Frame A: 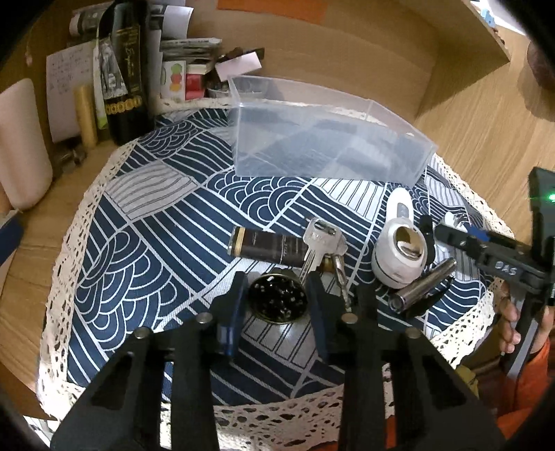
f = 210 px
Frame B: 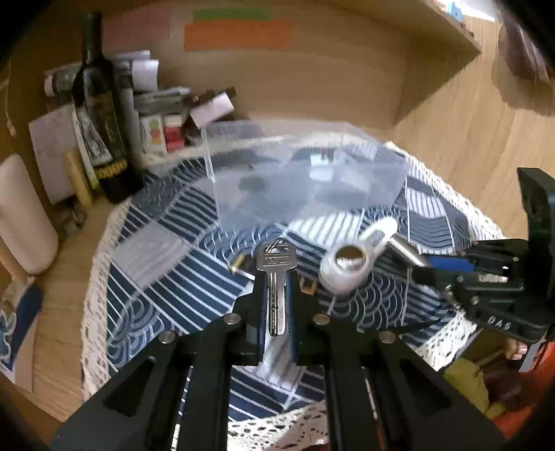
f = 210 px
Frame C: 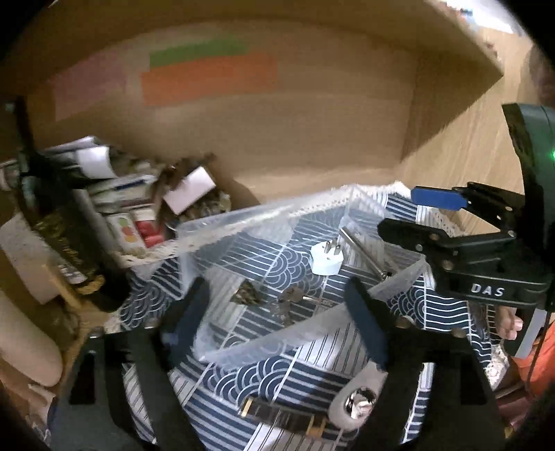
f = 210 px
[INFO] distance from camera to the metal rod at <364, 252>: 287 millimeters
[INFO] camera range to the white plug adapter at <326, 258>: 252 millimeters
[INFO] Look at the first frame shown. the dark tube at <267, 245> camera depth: 139 millimeters
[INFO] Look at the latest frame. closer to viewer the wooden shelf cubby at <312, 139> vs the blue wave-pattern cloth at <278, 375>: the blue wave-pattern cloth
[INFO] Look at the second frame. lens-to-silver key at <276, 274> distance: 120 millimeters
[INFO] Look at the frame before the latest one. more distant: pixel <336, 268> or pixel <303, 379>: pixel <336, 268>
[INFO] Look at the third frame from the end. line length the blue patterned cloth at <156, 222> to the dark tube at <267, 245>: 83 millimeters
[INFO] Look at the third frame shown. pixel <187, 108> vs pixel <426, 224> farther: pixel <426, 224>
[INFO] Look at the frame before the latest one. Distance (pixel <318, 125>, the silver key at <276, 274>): 301 millimeters
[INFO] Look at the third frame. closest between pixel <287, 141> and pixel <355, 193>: pixel <355, 193>
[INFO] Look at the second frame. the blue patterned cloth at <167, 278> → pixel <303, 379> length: 144 millimeters
